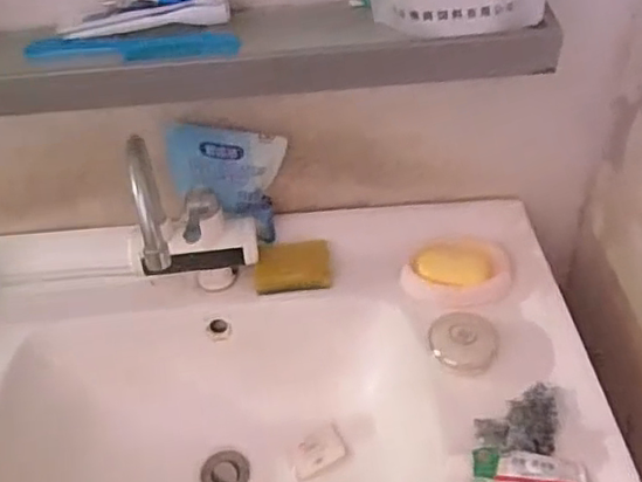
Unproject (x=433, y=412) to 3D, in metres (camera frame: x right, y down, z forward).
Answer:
(0.112, 0.172, 0.731)

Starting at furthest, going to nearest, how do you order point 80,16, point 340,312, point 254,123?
point 340,312
point 254,123
point 80,16

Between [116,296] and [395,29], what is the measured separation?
0.501 metres

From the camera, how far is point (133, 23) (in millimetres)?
695

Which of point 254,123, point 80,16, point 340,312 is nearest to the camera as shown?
point 80,16

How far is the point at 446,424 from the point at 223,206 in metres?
0.343

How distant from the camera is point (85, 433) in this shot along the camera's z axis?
876mm

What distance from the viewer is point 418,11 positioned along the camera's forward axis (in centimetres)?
63.2

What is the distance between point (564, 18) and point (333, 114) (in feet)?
0.844

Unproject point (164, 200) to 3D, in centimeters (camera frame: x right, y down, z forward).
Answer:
(-18.3, -4.7, 81.9)

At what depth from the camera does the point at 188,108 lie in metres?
0.790

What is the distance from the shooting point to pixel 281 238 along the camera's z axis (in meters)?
0.860

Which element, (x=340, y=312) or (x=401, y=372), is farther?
(x=340, y=312)

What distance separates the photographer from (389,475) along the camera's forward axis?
755 mm

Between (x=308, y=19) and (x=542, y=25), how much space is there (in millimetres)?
224

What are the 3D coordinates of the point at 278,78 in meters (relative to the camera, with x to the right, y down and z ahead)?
(-0.045, -0.173, 0.749)

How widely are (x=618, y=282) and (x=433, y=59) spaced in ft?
1.188

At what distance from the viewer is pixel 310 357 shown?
86.8cm

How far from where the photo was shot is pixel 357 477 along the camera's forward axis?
0.796 meters

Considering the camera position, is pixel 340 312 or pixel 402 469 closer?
pixel 402 469

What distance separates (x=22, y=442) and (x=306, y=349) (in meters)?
0.344

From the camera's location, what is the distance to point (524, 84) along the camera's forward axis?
0.779m
